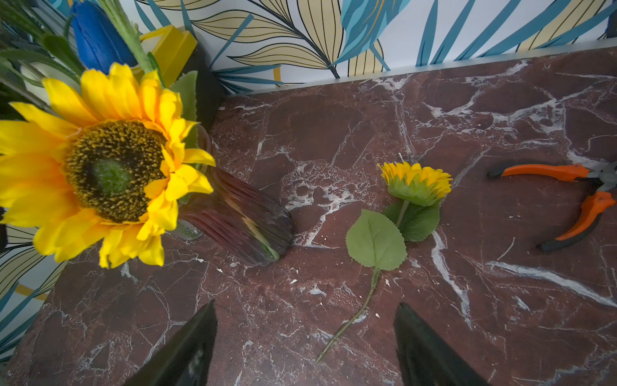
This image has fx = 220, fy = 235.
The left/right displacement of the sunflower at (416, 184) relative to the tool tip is fourteen centimetres right.
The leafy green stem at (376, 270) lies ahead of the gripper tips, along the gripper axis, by fifteen centimetres.
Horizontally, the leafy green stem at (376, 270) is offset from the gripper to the right.
